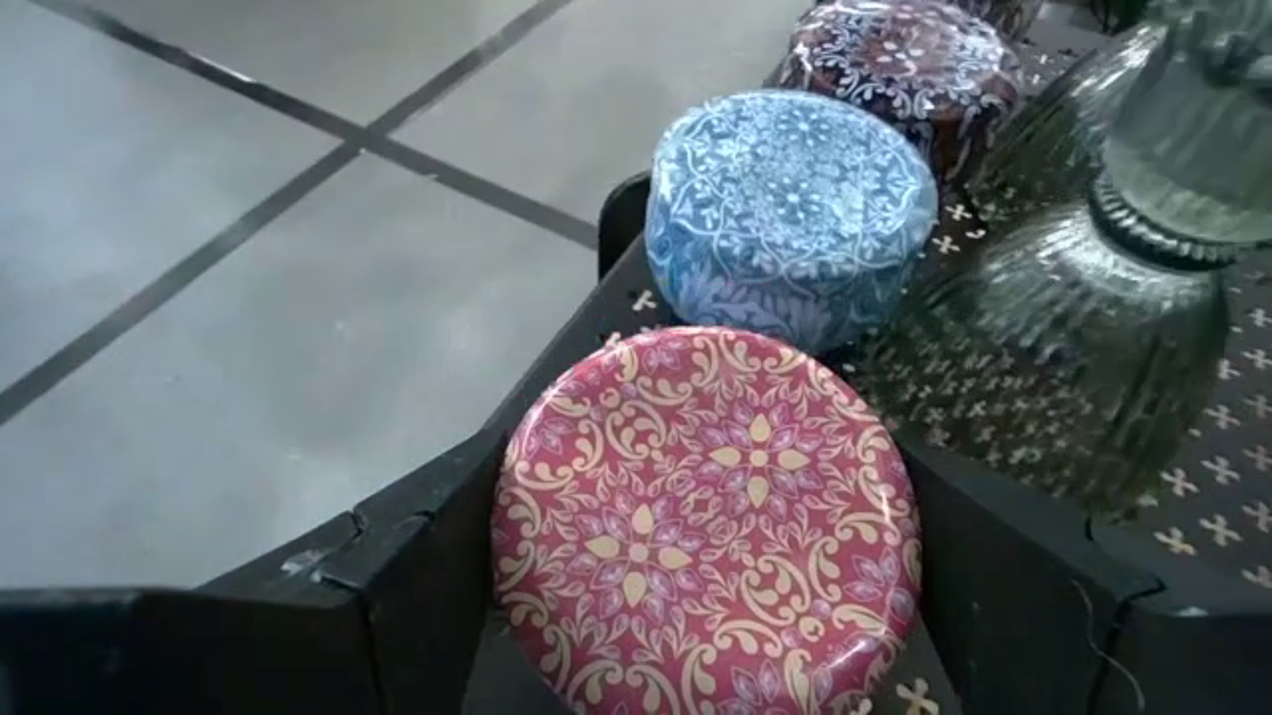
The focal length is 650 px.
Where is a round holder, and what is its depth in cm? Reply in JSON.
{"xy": [704, 527], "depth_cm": 8.3}
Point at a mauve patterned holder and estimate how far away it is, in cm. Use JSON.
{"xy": [903, 58], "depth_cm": 16.3}
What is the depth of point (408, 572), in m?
0.07
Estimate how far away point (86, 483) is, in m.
1.20
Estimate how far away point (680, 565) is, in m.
0.08
